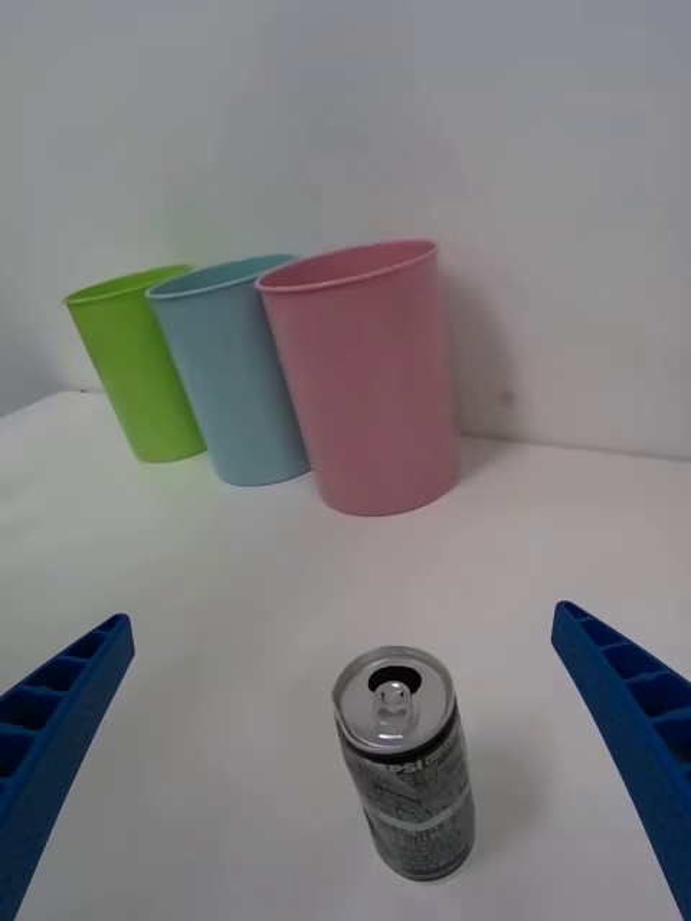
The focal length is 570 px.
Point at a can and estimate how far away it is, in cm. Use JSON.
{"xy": [399, 727], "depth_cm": 22.6}
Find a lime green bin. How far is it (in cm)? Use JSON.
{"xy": [121, 334], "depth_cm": 65.7}
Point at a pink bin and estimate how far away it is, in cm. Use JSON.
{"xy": [363, 356], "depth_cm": 45.7}
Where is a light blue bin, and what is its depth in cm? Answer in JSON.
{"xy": [219, 337], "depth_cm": 54.6}
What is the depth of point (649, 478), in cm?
50.3
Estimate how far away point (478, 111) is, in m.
0.47
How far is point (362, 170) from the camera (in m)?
0.56
